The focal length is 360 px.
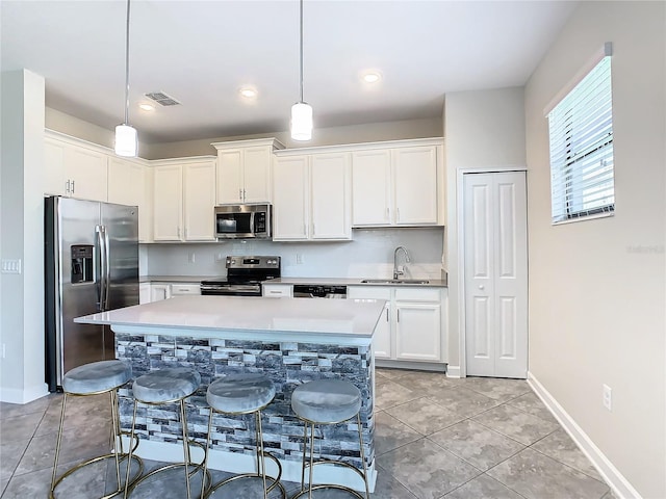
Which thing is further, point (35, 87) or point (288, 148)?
point (288, 148)

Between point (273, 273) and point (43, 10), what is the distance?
3.07 meters

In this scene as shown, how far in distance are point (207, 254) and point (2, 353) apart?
2305 millimetres

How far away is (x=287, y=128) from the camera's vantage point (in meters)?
4.53

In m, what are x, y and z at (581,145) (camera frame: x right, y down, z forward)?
(1.58, -0.67, 2.29)

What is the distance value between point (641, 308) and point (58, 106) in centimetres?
512

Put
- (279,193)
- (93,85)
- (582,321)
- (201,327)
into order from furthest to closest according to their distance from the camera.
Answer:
(279,193) → (93,85) → (582,321) → (201,327)

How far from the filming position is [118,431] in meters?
2.19

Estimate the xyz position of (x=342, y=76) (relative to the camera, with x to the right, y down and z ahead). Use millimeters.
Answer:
(87, -1532, 3182)

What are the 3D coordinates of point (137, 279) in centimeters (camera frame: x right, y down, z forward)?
(-214, 33, 395)

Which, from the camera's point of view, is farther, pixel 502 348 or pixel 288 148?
pixel 288 148

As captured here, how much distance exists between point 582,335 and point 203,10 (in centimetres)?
316

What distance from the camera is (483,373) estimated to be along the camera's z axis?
11.5 feet

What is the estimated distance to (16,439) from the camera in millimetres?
2424

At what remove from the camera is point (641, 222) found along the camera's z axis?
1.65 m

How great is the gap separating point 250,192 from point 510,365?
3.36 meters

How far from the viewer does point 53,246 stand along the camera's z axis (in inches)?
124

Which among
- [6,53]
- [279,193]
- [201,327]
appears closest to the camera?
[201,327]

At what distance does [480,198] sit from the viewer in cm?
349

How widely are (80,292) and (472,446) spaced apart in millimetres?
3451

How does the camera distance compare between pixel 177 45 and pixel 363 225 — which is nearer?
pixel 177 45

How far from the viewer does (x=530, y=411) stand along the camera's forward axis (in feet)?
9.11

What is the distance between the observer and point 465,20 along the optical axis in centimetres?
241
